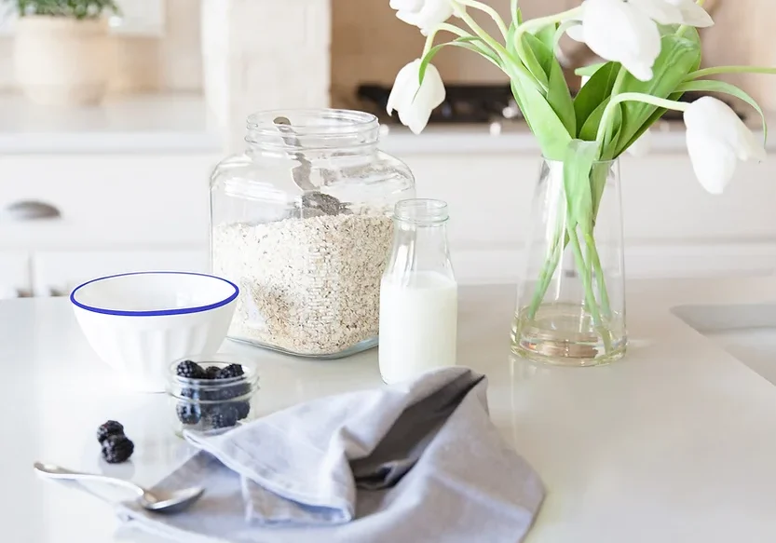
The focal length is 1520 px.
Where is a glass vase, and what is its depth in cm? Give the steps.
Position in the image: (573, 270)
Endpoints: (565, 365), (580, 173)
Size in the image = sqrt((580 - 565)**2 + (365 - 173)**2) = 193 px
True size ~ 17.7 cm
Depth = focal length * true size / size in the image = 1520 * 17.7 / 193 = 139.4 cm
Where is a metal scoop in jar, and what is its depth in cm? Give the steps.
Position in the image: (305, 175)
Endpoints: (277, 117), (326, 214)
Size in the image = sqrt((326 - 277)**2 + (214 - 117)**2) = 109 px
True size ~ 10.0 cm
Depth = focal length * true size / size in the image = 1520 * 10.0 / 109 = 139.4 cm
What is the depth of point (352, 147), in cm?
142.0
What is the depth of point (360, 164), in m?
1.431
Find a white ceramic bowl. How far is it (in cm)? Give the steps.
Position in the image: (154, 320)
Endpoints: (81, 328), (234, 311)
Size in the image = sqrt((234 - 81)**2 + (328 - 311)**2) = 154 px
True size ~ 13.4 cm
Depth = focal length * true size / size in the image = 1520 * 13.4 / 154 = 132.3 cm
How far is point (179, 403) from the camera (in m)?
1.225
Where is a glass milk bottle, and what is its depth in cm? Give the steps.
Position in the image: (418, 294)
Endpoints: (411, 378), (424, 199)
Size in the image = sqrt((424 - 411)**2 + (378 - 199)**2) = 179 px
True size ~ 15.7 cm
Depth = focal length * true size / size in the image = 1520 * 15.7 / 179 = 133.3 cm
